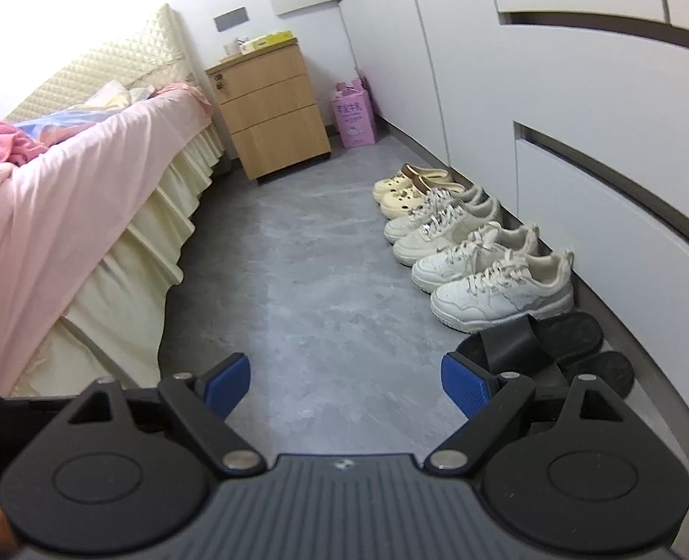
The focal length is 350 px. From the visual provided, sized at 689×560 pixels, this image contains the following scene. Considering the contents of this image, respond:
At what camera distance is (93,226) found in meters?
0.554

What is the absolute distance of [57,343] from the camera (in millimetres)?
403

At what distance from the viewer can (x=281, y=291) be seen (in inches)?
35.66

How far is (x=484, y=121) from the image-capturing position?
677 millimetres

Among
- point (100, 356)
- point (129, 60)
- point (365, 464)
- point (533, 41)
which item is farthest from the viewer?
point (129, 60)

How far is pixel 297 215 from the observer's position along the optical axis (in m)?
1.213

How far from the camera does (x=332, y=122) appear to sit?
6.019ft

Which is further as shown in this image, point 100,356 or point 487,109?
point 487,109

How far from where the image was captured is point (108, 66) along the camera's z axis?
130.1 centimetres

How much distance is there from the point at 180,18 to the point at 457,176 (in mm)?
1651

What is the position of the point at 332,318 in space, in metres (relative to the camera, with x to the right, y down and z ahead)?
(-0.026, 0.084, 0.778)

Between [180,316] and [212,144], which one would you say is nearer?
[180,316]

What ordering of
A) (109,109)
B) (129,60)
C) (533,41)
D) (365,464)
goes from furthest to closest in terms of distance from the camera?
1. (129,60)
2. (109,109)
3. (533,41)
4. (365,464)

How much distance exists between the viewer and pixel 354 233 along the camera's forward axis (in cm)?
102.0

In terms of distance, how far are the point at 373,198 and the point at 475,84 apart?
576 mm

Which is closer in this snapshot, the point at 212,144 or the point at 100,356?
the point at 100,356

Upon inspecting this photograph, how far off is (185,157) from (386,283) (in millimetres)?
810

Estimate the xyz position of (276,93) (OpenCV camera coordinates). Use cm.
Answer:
(-28.7, -78.0, 132.3)

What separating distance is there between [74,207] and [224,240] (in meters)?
0.724

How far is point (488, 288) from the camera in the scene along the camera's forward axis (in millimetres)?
602

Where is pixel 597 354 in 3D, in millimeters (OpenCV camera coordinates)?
(431, 130, 483)

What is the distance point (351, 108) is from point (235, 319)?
3.751 feet

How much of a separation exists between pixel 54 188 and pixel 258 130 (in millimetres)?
1065
